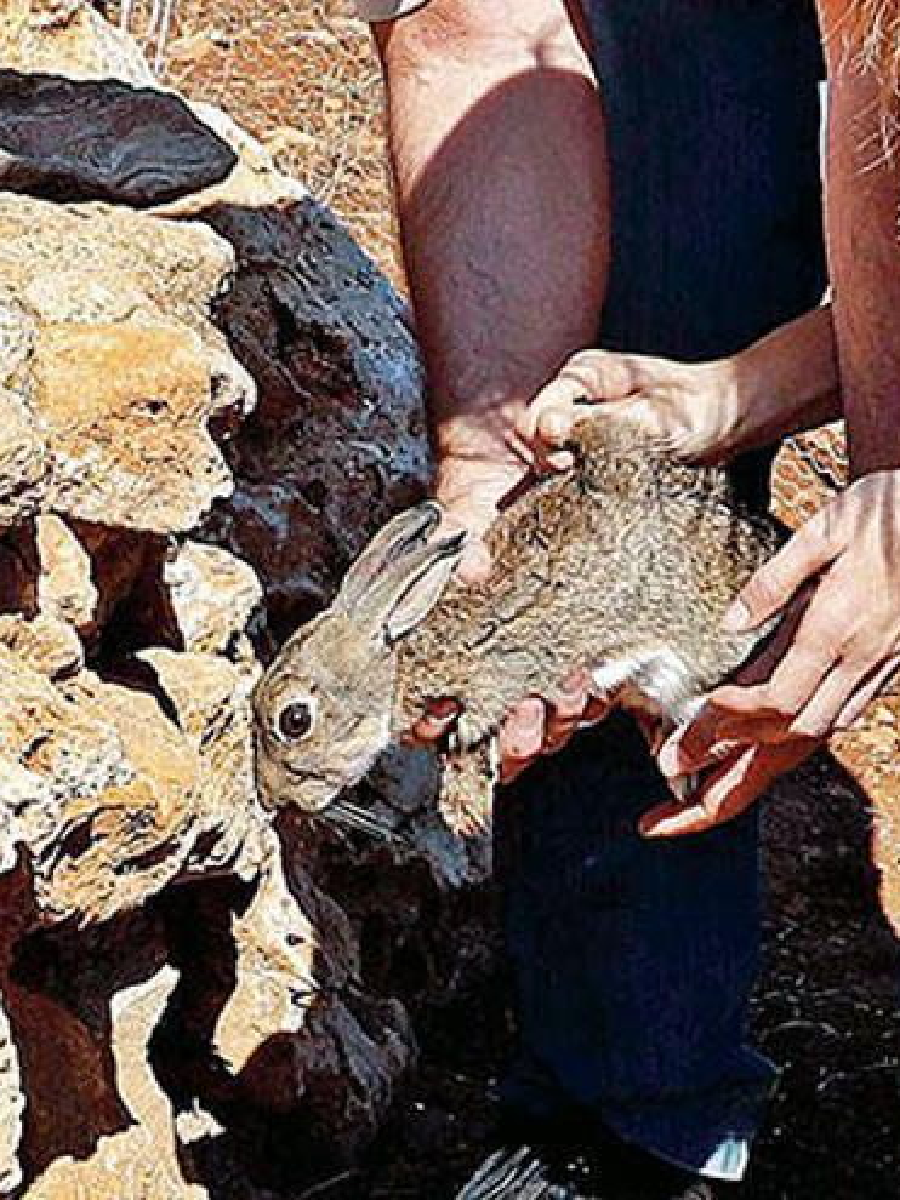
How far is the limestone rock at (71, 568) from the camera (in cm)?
239.1
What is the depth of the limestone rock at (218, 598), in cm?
267.4
